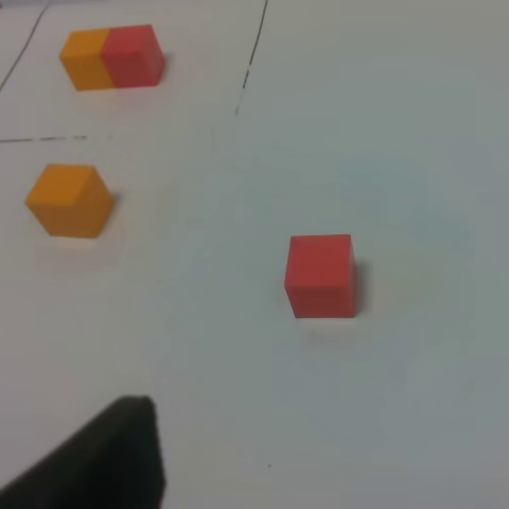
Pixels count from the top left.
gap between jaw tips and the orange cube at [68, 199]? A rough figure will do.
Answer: 41 centimeters in a straight line.
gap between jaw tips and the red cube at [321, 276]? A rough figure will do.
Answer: 28 centimeters in a straight line.
